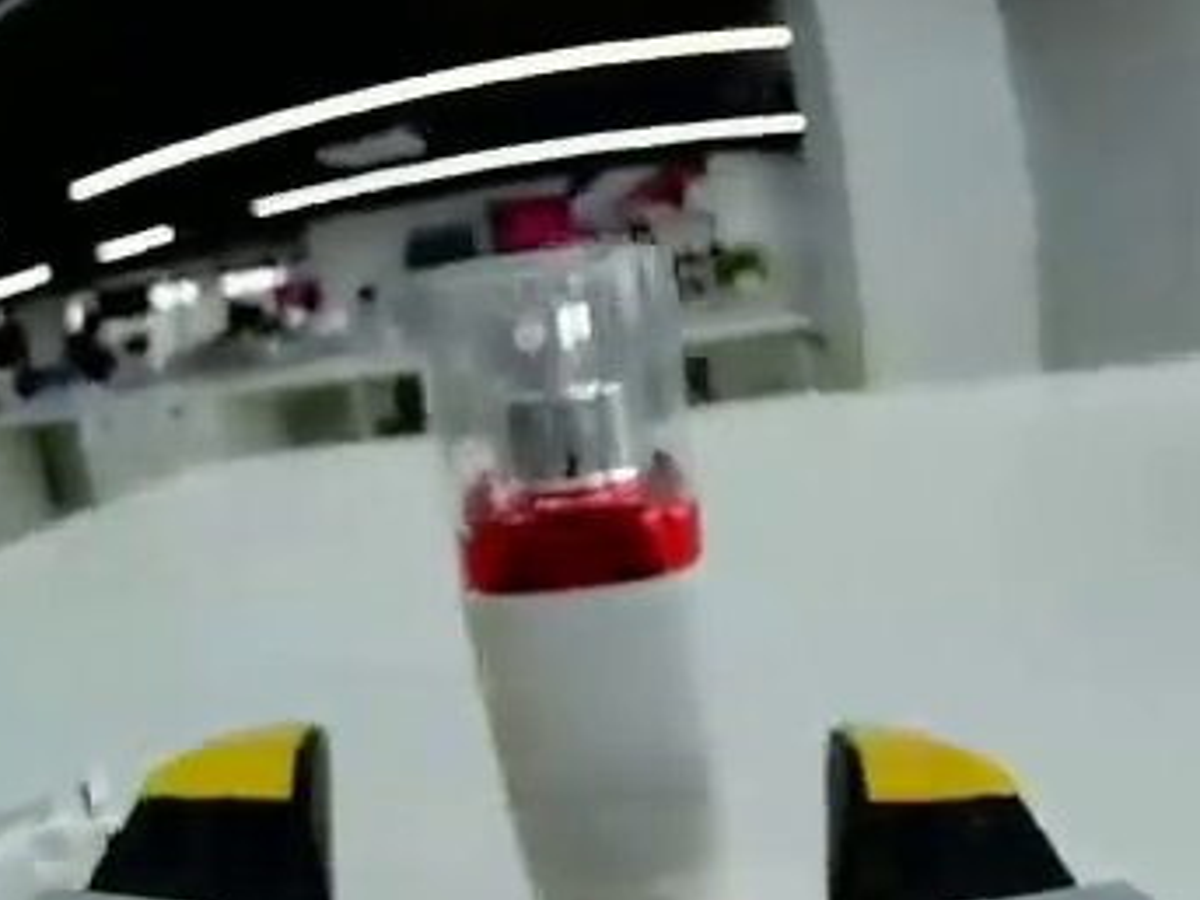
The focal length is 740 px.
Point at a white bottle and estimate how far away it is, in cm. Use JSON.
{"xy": [561, 397], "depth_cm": 10.8}
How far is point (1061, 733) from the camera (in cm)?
20.5
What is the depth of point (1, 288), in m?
3.60
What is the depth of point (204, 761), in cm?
8.7
